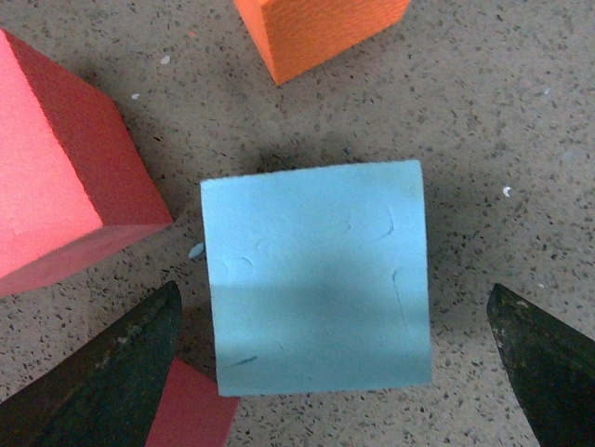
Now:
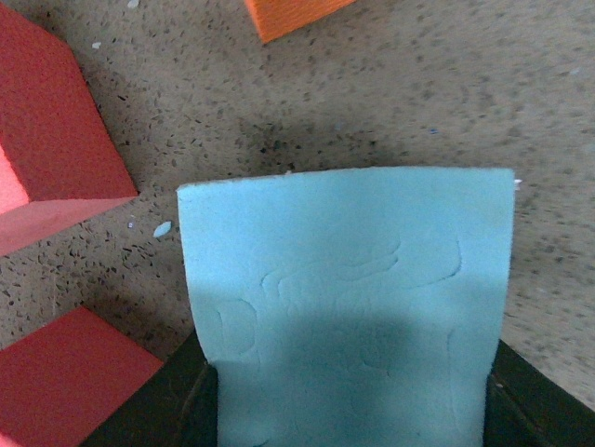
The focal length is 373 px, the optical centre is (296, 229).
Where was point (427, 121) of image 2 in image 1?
[423, 142]
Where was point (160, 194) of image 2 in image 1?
[193, 219]
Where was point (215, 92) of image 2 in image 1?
[237, 129]
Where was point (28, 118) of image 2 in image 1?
[95, 160]
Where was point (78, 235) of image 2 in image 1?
[122, 260]
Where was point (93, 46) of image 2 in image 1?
[132, 97]
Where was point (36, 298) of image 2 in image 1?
[85, 320]
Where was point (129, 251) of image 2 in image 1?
[167, 272]
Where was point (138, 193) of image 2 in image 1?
[173, 219]
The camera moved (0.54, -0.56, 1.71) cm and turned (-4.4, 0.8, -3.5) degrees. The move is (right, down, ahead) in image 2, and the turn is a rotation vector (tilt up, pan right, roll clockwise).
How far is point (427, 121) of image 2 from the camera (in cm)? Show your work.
Match in image 1: (423, 142)
Lens distortion: small
Corrected for the turn = (423, 142) rotated by (4.4, -0.8, 3.5) degrees = (426, 120)
Disparity in x = 426 - 427 = -1 px, too small to triangulate
Depth ≈ 13.6 cm
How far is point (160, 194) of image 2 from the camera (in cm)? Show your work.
Match in image 1: (193, 219)
Lens distortion: small
Corrected for the turn = (193, 219) rotated by (4.4, -0.8, 3.5) degrees = (188, 184)
Disparity in x = 188 - 160 = 28 px
Pixels from centre = 188 - 296 = -108 px
Depth = (focal length * move right - pixels from centre * move ahead) / disparity = (373 * 0.54 - (-108) * 1.71) / 28 = (201.42 - (-184.68)) / 28 = 386.1 / 28 = 13.8 cm
